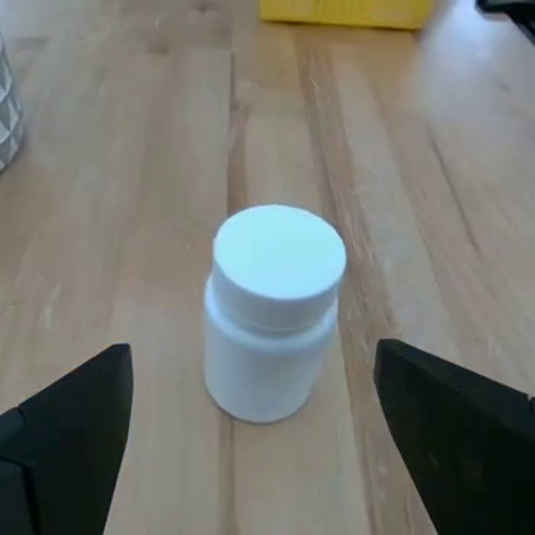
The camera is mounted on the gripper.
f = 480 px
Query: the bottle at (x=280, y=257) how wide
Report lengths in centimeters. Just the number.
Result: 3.9
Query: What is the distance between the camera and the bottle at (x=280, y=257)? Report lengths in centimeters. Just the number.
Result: 13.5
